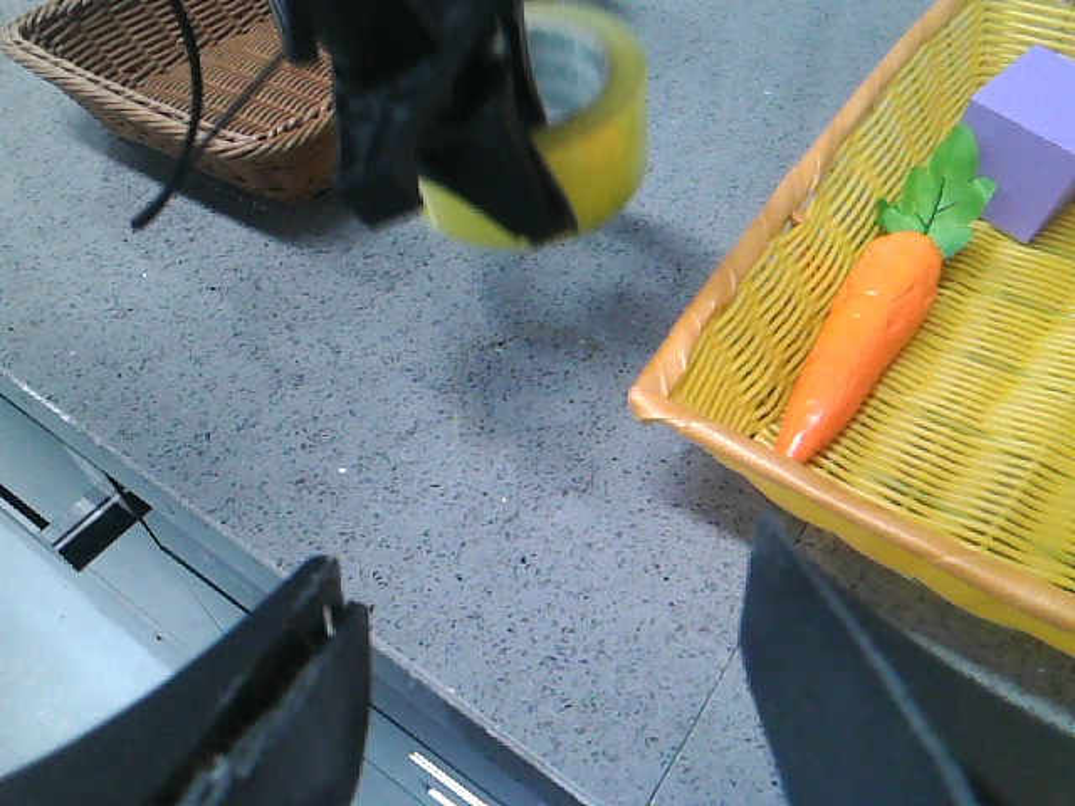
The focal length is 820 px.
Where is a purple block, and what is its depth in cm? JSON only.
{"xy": [1025, 118], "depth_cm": 39.1}
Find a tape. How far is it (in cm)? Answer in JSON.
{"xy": [597, 126], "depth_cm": 30.9}
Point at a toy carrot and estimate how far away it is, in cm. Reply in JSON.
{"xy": [857, 336], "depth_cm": 35.3}
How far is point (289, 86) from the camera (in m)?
0.551
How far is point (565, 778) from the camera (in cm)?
27.9
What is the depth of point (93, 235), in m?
0.475
